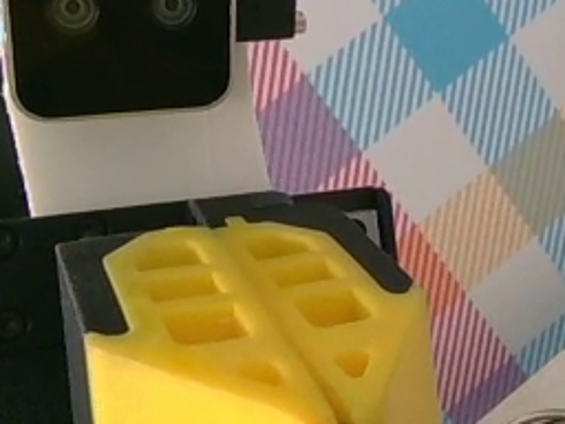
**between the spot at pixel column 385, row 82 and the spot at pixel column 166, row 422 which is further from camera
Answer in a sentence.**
I think the spot at pixel column 385, row 82.

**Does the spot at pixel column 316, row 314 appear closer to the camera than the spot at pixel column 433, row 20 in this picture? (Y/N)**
Y

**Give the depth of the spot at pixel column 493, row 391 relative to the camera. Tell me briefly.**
About 860 millimetres from the camera.

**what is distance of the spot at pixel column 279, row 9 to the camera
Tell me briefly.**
Somewhere near 178 millimetres.

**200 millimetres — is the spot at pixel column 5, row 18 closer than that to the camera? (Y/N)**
Y

